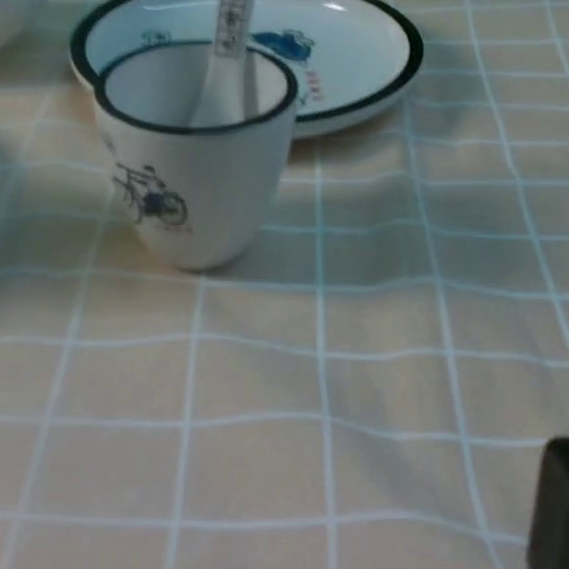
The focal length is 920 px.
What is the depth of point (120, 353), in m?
0.34
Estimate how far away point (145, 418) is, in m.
0.32
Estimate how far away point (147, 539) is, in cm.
27.8
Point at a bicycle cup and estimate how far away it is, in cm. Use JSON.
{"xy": [197, 174], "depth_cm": 33.2}
